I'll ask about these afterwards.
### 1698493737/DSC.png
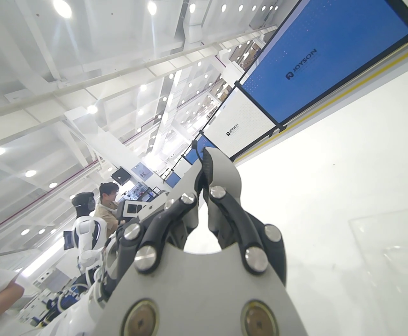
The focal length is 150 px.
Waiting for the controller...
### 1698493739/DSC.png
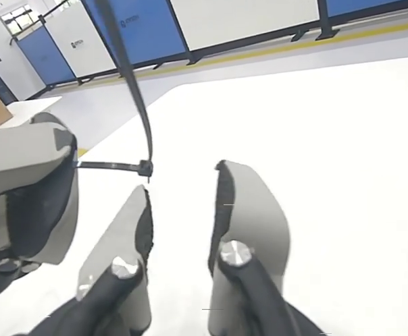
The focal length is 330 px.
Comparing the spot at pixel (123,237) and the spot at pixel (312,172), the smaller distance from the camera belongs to the spot at pixel (123,237).
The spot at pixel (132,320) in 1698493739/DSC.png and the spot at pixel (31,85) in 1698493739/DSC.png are 475.2 centimetres apart.
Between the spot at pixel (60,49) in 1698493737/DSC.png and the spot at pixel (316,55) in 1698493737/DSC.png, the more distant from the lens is the spot at pixel (60,49) in 1698493737/DSC.png.
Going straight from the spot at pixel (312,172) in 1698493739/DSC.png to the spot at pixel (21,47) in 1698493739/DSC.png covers 479.9 centimetres.
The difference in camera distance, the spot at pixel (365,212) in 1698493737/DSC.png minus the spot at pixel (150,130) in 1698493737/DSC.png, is -625.8 centimetres.
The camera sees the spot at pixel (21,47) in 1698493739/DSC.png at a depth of 406.3 centimetres.
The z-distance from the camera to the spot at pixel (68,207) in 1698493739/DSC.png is 10.0 centimetres.
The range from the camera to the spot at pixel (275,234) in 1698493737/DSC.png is 7.1 centimetres.
